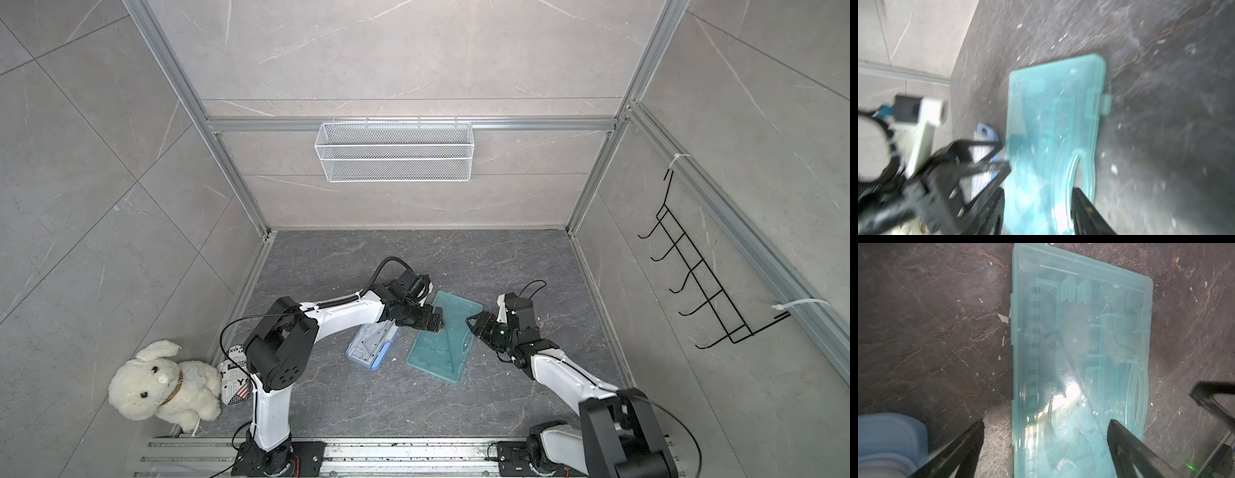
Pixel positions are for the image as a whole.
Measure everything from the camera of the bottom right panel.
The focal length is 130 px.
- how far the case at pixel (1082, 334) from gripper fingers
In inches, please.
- My estimate: 3.4 inches.
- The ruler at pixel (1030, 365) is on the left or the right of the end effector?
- Easy: left.
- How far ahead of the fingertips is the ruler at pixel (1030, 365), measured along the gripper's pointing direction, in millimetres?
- Something like 37 millimetres.
